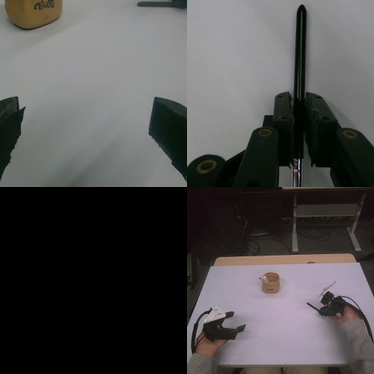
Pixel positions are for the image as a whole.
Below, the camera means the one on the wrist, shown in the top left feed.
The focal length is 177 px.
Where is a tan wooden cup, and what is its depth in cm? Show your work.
Position in the image: (33, 12)
Opposite edges: (6, 13), (61, 13)
Size in the image = 61 - 6 = 55 px
Actual size ≈ 8.0 cm
Depth = focal length × actual size / size in the image = 177 × 8.0 / 55 = 25.7 cm
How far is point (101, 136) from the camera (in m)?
0.161
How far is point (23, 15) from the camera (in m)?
0.237
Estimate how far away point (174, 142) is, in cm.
7.9
